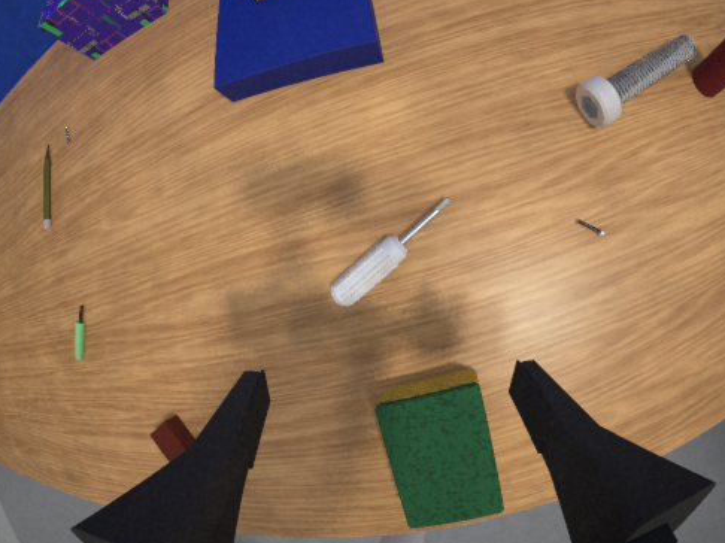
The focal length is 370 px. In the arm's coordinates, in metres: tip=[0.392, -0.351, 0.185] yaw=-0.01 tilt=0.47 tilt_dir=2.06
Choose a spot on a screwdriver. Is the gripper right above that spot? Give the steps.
Screwdriver: at (378, 263)
Where the gripper would land: (422, 324)
Gap right in the image ≈ -0.024 m
Gap up in the image ≈ 0.038 m
Image right, in the arm's axes = (cos(yaw), sin(yaw)) = (cos(-0.01), sin(-0.01)) = (1.000, -0.010)
Image up, in the arm's axes = (-sin(yaw), cos(yaw)) = (0.010, 1.000)
Move = gap right · image right + gap up · image up = -0.024 · (1.000, -0.010) + 0.038 · (0.010, 1.000) = (-0.024, 0.038) m
New position = tip + move = (0.392, -0.351) + (-0.024, 0.038) = (0.368, -0.313) m
Distance to move = √((-0.024)² + 0.038²) = 0.045 m
Lined up (within 0.02 m)? 0.045 ≥ 0.02, so no
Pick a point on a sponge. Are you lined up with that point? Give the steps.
Sponge: at (440, 449)
Where the gripper would land: (422, 324)
Gap right in the image ≈ 0.014 m
Gap up in the image ≈ -0.068 m
Image right, in the arm's axes = (cos(yaw), sin(yaw)) = (cos(-0.01), sin(-0.01)) = (1.000, -0.010)
Image up, in the arm's axes = (-sin(yaw), cos(yaw)) = (0.010, 1.000)
Move = gap right · image right + gap up · image up = 0.014 · (1.000, -0.010) + (-0.068) · (0.010, 1.000) = (0.013, -0.068) m
New position = tip + move = (0.392, -0.351) + (0.013, -0.068) = (0.405, -0.419) m
Distance to move = √(0.013² + (-0.068)²) = 0.069 m
Lined up (within 0.02 m)? 0.069 ≥ 0.02, so no
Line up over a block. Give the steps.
Block: at (172, 437)
Where the gripper would land: (422, 324)
Gap right in the image ≈ -0.189 m
Gap up in the image ≈ -0.104 m
Image right, in the arm's axes = (cos(yaw), sin(yaw)) = (cos(-0.01), sin(-0.01)) = (1.000, -0.010)
Image up, in the arm's axes = (-sin(yaw), cos(yaw)) = (0.010, 1.000)
Move = gap right · image right + gap up · image up = -0.189 · (1.000, -0.010) + (-0.104) · (0.010, 1.000) = (-0.190, -0.102) m
New position = tip + move = (0.392, -0.351) + (-0.190, -0.102) = (0.202, -0.453) m
Distance to move = √((-0.190)² + (-0.102)²) = 0.216 m
Lined up before the move (within 0.02 m)? 0.216 ≥ 0.02, so no
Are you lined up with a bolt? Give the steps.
Bolt: at (591, 227)
Where the gripper would land: (422, 324)
Gap right in the image ≈ 0.108 m
Gap up in the image ≈ 0.055 m
Image right, in the arm's axes = (cos(yaw), sin(yaw)) = (cos(-0.01), sin(-0.01)) = (1.000, -0.010)
Image up, in the arm's axes = (-sin(yaw), cos(yaw)) = (0.010, 1.000)
Move = gap right · image right + gap up · image up = 0.108 · (1.000, -0.010) + 0.055 · (0.010, 1.000) = (0.109, 0.054) m
New position = tip + move = (0.392, -0.351) + (0.109, 0.054) = (0.501, -0.297) m
Distance to move = √(0.109² + 0.054²) = 0.122 m
Lined up (within 0.02 m)? 0.122 ≥ 0.02, so no
